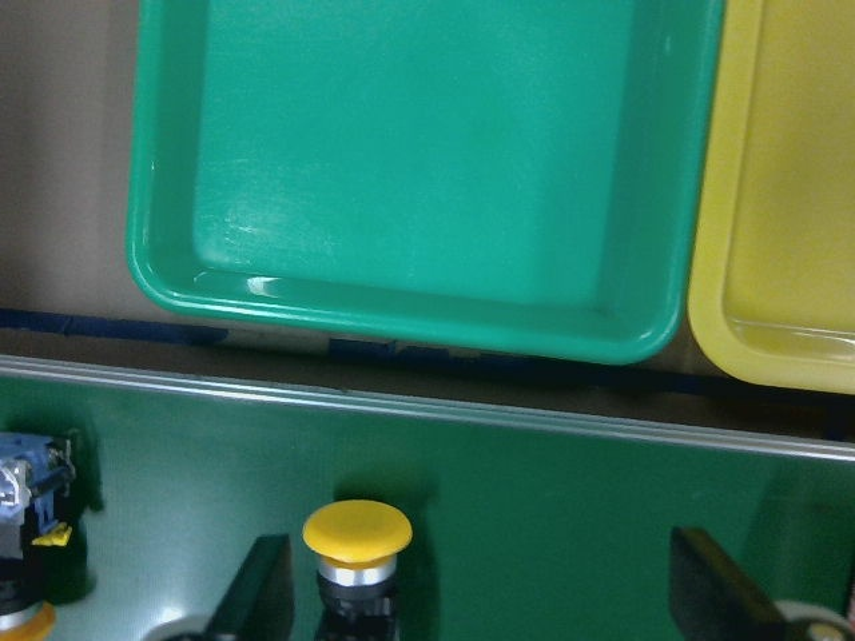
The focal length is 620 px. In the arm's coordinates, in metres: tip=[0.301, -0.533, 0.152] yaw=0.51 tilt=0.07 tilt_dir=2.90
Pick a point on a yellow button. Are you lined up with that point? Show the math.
Yellow button: at (354, 533)
Where the gripper would land: (472, 462)
Offset right in the image: about -0.043 m
Offset up in the image: about -0.021 m
Image right, in the arm's axes = (cos(yaw), sin(yaw)) = (cos(0.51), sin(0.51)) = (0.873, 0.488)
Image up, in the arm's axes = (-sin(yaw), cos(yaw)) = (-0.488, 0.873)
Move = offset right * image right + offset up * image up = -0.043 * (0.873, 0.488) + (-0.021) * (-0.488, 0.873) = (-0.027, -0.039) m
Target = tip + move = (0.301, -0.533) + (-0.027, -0.039) = (0.274, -0.572) m
Length of the move = sqrt((-0.027)^2 + (-0.039)^2) = 0.047 m
Lined up (within 0.02 m)? 0.047 >= 0.02, so no
